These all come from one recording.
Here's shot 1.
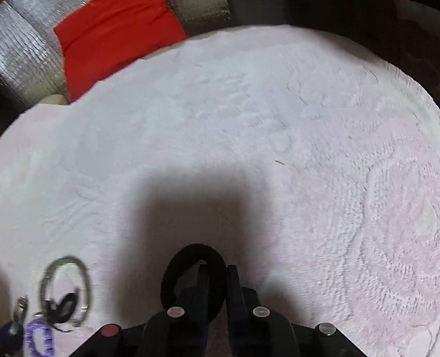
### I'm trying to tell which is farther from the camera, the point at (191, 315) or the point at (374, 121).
the point at (374, 121)

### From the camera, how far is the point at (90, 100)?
approximately 36 cm

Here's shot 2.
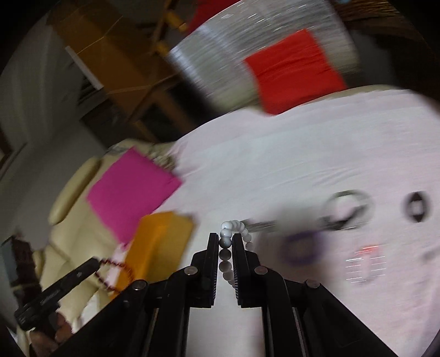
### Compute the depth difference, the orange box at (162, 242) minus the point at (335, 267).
approximately 16 cm

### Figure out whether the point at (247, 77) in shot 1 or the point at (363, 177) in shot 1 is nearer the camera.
the point at (363, 177) in shot 1

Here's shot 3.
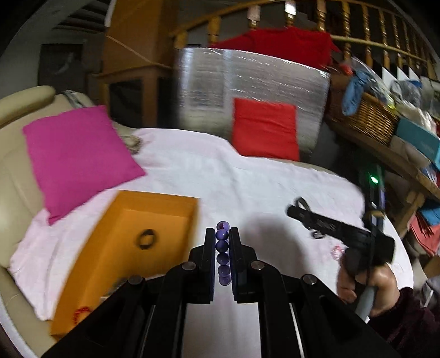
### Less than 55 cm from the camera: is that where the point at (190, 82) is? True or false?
false

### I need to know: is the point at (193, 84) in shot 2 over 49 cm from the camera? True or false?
true

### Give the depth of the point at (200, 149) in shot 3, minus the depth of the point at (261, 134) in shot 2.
21 cm

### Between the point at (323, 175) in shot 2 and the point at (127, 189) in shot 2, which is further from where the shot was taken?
the point at (127, 189) in shot 2

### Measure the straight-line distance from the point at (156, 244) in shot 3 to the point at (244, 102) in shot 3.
approximately 96 cm

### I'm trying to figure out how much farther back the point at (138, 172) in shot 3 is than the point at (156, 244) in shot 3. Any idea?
approximately 25 cm

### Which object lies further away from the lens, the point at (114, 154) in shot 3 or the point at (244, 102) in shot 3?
the point at (244, 102) in shot 3

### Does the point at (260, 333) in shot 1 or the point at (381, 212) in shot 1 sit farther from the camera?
the point at (381, 212) in shot 1

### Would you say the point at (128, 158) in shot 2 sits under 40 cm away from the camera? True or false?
false

